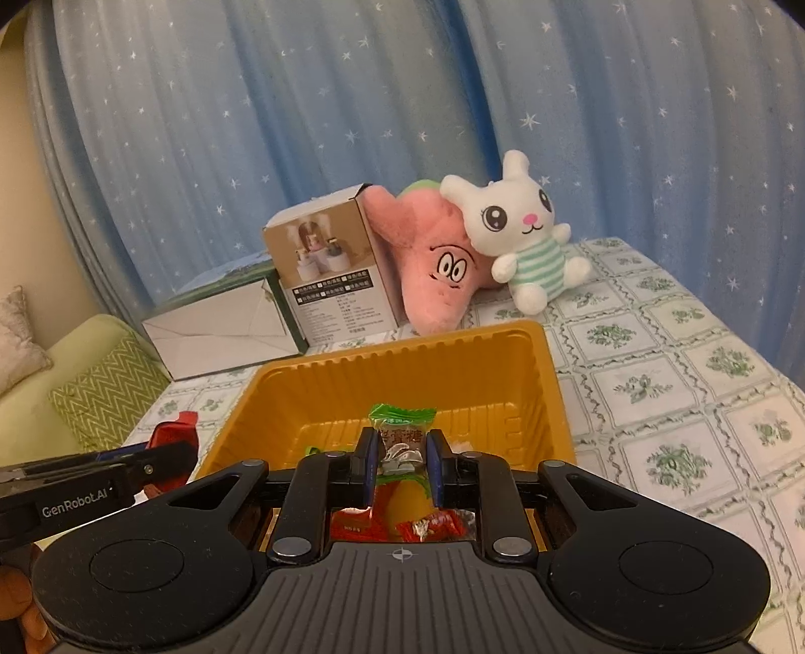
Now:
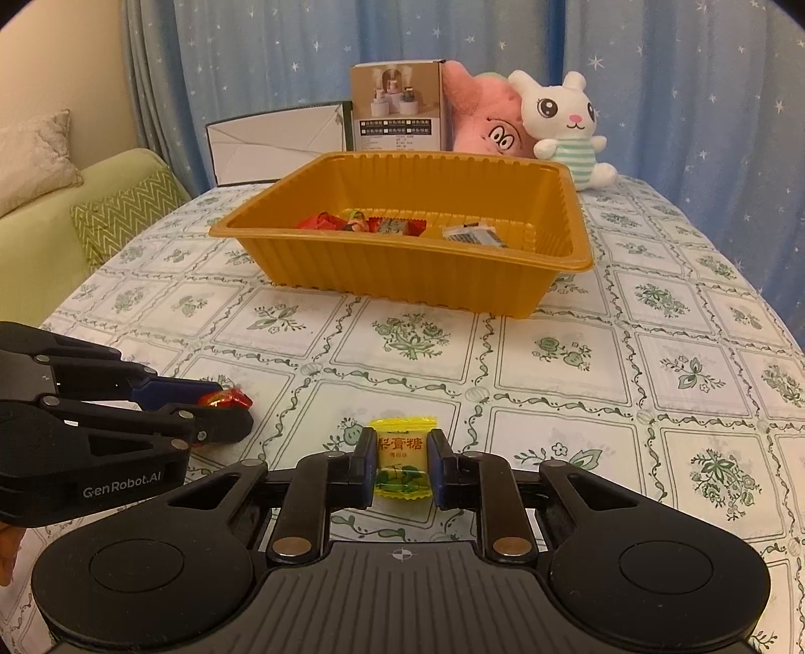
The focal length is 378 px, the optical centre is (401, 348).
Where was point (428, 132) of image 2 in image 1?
[369, 284]
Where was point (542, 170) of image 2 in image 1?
[510, 337]
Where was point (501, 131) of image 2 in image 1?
[450, 259]
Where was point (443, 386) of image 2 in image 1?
out of view
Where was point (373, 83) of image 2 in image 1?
[291, 244]
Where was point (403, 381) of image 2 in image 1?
out of view
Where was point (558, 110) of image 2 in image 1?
[508, 218]
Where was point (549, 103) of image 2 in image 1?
[495, 212]
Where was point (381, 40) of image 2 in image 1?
[297, 163]
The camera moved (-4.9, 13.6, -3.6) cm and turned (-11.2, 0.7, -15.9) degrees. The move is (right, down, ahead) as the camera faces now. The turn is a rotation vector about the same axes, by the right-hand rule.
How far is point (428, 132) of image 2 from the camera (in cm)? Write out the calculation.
Match in image 1: (369, 284)
Lens distortion: too large to triangulate
Estimated depth ≈ 48.6 cm
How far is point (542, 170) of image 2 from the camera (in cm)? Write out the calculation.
Match in image 1: (510, 337)
Lens distortion: too large to triangulate
Estimated depth ≈ 32.8 cm
